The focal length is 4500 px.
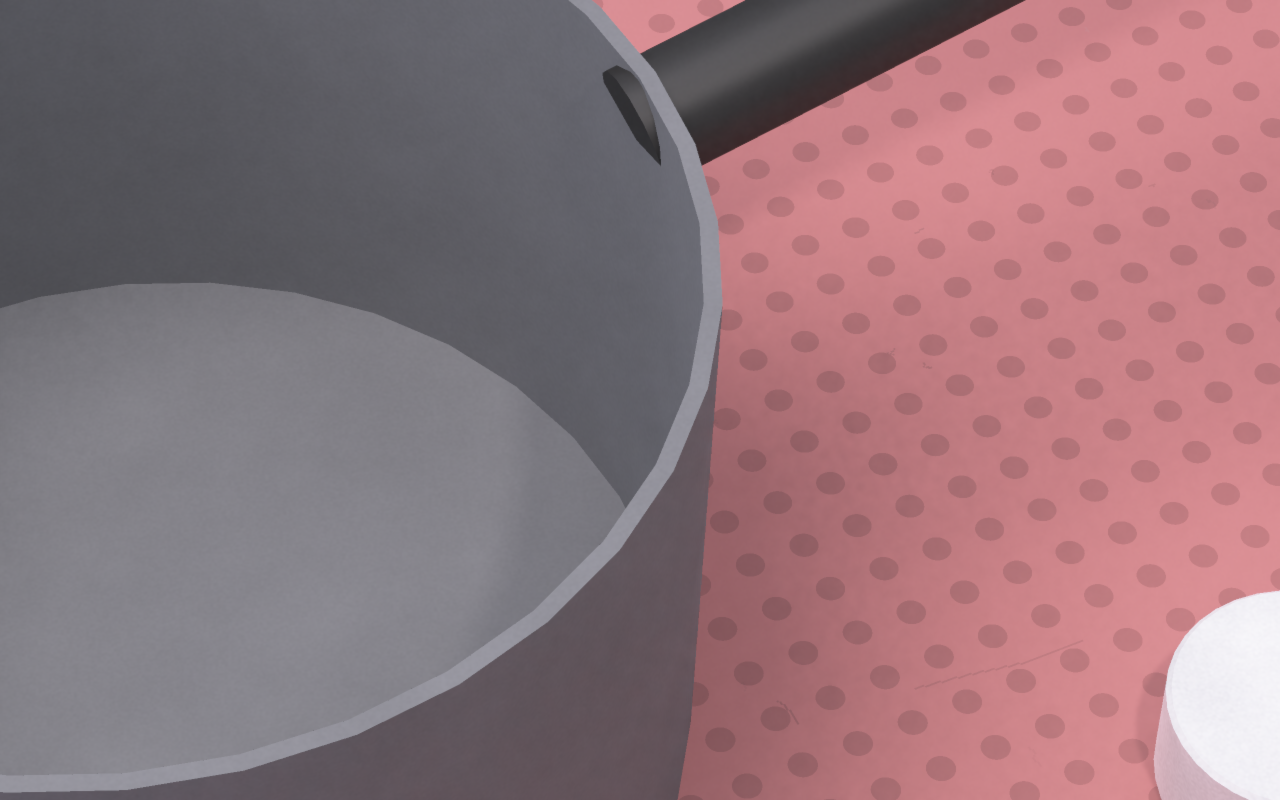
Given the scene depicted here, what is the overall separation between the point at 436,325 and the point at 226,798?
0.204 meters

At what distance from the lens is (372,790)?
67.5 cm

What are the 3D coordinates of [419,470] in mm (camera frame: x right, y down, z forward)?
(-41, 13, 835)

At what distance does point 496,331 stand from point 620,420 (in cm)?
3.8

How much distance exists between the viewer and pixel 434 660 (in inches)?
31.77

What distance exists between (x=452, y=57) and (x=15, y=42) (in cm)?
8.1

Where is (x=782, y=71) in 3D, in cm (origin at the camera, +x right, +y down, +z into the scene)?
(2.4, -5.5, 74.8)

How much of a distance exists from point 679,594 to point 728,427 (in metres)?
0.118

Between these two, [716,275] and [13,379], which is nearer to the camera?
[716,275]

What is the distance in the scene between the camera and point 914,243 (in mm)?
876

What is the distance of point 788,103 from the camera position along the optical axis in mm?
752

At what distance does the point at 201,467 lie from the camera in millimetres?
834

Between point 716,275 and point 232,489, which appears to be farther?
point 232,489

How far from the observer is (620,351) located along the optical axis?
2.631 feet

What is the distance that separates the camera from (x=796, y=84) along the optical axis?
750 millimetres

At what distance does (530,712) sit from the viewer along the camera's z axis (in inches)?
27.17

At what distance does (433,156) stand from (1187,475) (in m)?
0.153

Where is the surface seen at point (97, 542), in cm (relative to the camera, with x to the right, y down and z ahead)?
(-9.9, 2.6, 82.3)

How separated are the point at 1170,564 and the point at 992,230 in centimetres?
8.7

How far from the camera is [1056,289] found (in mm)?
869

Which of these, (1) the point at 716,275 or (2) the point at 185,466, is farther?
(2) the point at 185,466
